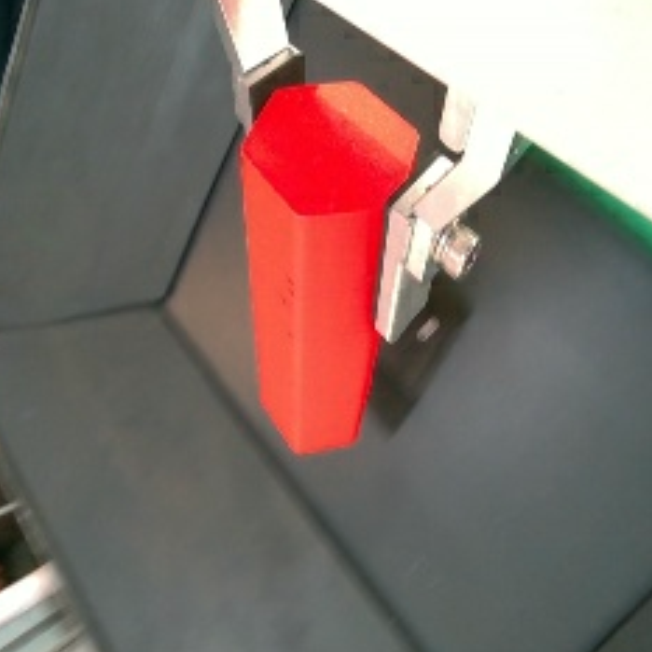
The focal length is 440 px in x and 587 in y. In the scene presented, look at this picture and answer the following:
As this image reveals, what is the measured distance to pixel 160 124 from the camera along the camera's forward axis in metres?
0.460

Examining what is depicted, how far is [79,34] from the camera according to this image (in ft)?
1.365

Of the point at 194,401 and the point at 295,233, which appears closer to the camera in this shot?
the point at 295,233

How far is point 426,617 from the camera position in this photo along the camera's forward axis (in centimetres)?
41.8

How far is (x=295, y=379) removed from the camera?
15.0cm

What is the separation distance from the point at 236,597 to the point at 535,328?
331mm

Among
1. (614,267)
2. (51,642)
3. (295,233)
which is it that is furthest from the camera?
(51,642)

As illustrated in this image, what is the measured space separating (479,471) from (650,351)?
14.9 centimetres

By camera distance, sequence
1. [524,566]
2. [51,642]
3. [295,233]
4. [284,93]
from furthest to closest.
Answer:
[51,642] → [524,566] → [284,93] → [295,233]

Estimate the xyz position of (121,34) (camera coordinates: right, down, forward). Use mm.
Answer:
(-202, -216, 424)

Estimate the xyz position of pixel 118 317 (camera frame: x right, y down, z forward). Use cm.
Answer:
(-25.4, -0.8, 52.7)

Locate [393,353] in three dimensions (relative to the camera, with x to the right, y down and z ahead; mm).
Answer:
(63, 20, 415)

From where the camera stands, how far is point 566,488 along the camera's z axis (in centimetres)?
36.5

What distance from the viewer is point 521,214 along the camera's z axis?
372 millimetres

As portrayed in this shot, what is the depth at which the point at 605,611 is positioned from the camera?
35.6cm

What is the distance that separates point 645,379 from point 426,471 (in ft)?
0.599

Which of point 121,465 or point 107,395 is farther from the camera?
point 107,395

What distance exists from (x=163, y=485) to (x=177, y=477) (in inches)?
0.60

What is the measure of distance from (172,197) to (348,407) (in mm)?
391

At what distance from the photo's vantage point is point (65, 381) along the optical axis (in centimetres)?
48.8

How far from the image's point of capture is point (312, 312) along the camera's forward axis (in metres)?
0.128

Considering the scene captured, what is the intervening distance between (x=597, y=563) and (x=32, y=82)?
0.612 meters

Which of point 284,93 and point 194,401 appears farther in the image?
point 194,401
